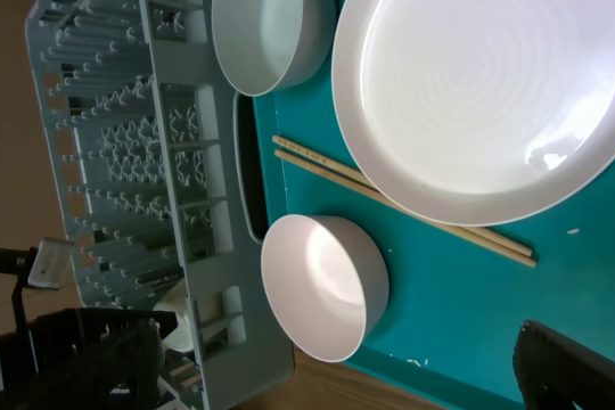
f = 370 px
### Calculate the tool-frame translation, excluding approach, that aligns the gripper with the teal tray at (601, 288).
right 14.0 cm, then down 5.0 cm

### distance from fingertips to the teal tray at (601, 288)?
17.2 cm

